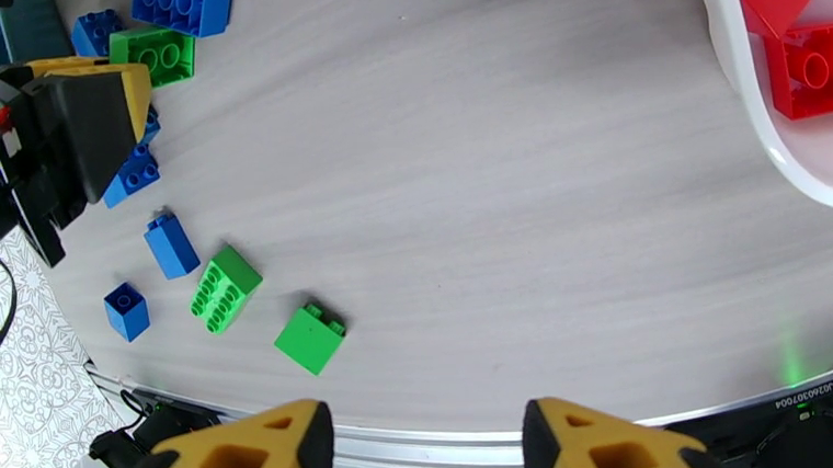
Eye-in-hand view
**In the camera's view, would moving the gripper a little to the right bring it sideways nearer to the green lego at <229, 280>?
1) yes
2) no**
2

**Ranking the objects by how close they appear to the image's bottom edge, closest first, does the small green brick at <166, 50> rank above the green lego at <229, 280>?
1) no
2) yes**
1

